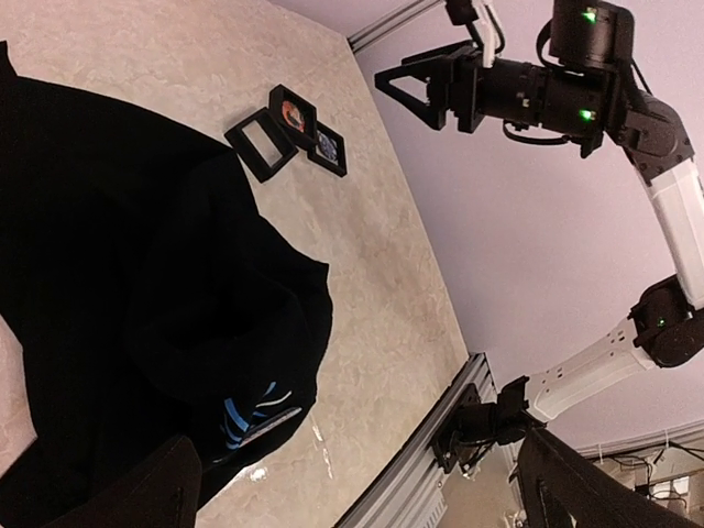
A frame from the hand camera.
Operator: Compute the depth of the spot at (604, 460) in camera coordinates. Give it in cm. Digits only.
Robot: 62.2
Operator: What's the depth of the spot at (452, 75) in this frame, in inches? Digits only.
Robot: 11.0
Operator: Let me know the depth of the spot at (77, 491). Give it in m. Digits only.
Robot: 0.174
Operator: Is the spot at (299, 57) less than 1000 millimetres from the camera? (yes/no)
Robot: Yes
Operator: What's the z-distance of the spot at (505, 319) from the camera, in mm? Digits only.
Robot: 721
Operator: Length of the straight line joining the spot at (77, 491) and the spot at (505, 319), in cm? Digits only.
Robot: 73.2
